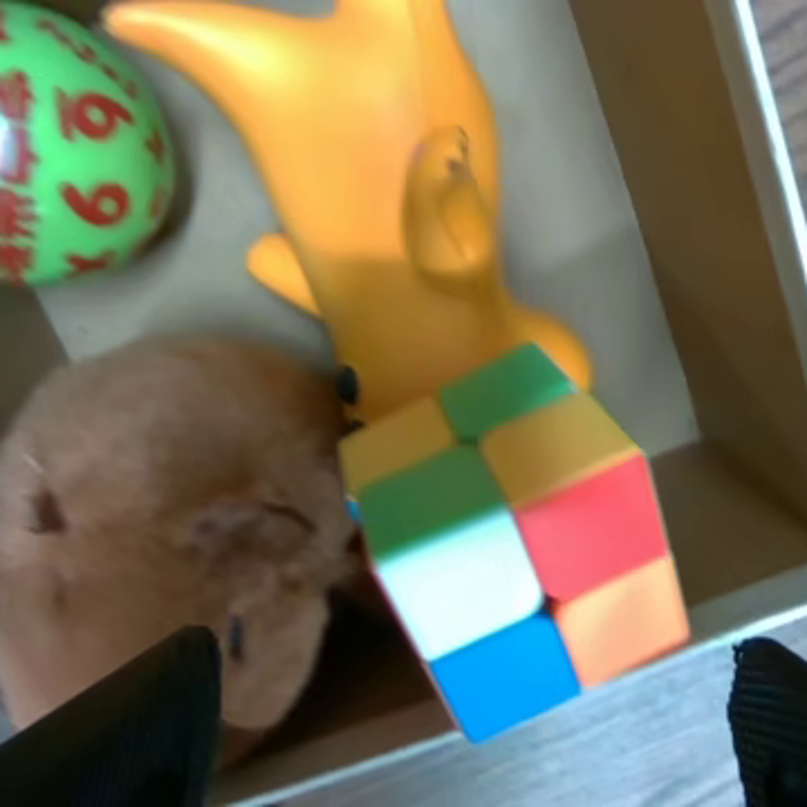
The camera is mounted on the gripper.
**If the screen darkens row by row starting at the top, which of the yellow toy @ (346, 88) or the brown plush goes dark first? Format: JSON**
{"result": "the yellow toy"}

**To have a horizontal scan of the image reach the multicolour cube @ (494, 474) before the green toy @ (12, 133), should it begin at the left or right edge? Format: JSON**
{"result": "right"}

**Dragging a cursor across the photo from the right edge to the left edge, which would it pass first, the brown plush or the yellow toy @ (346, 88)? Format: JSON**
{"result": "the yellow toy"}

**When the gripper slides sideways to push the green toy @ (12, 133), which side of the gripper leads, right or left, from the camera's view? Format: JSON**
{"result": "left"}

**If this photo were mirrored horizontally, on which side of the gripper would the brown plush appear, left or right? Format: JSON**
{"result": "right"}

